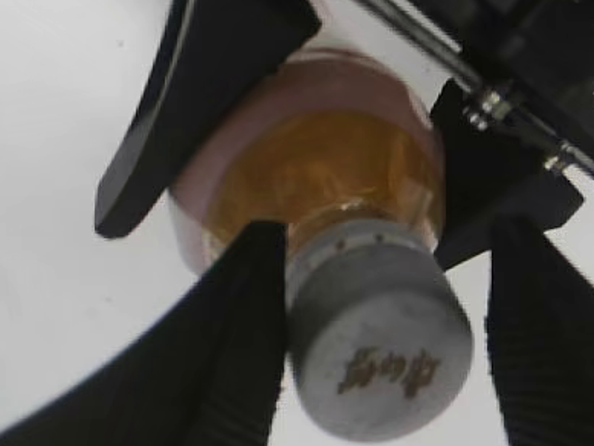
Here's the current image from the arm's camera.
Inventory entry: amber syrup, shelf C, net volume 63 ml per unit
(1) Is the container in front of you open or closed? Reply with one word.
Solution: Closed
(2) Give the up/down error between the gripper's forward axis and the cap near (377, 349), measured in the wrist camera view.
Solution: 4mm down
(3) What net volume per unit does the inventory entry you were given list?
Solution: The entry lists a net volume of 63 ml per unit.
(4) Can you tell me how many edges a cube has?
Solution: A cube has twelve edges.
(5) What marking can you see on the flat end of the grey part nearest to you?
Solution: Brownish-gold characters
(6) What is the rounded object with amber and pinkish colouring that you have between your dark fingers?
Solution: It looks like a bottle.
